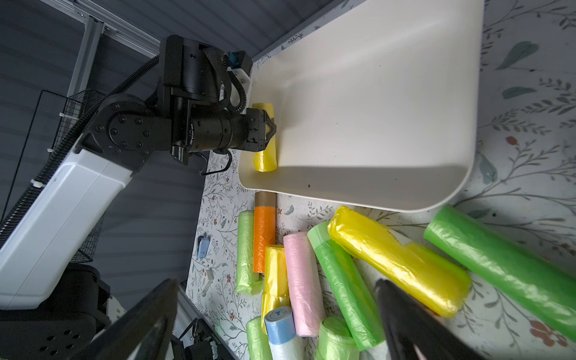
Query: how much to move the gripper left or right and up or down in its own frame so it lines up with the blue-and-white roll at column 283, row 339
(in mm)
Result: Right by 5 mm, then down by 235 mm.
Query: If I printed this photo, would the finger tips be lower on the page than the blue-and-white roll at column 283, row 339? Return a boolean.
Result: False.
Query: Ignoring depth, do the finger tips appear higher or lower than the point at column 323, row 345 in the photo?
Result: Higher.
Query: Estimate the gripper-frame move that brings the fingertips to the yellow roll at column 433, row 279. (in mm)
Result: Right by 150 mm, then down by 85 mm, then forward by 74 mm.
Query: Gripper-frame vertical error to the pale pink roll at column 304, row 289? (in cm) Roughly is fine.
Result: Down by 19 cm.
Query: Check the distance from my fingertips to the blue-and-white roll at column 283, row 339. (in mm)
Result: Roughly 255 mm.
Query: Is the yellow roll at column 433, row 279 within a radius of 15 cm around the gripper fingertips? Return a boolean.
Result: False
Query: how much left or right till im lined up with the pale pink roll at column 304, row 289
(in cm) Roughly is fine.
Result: Right by 4 cm.
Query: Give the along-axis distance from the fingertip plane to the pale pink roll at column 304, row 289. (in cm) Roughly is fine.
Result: Roughly 14 cm.
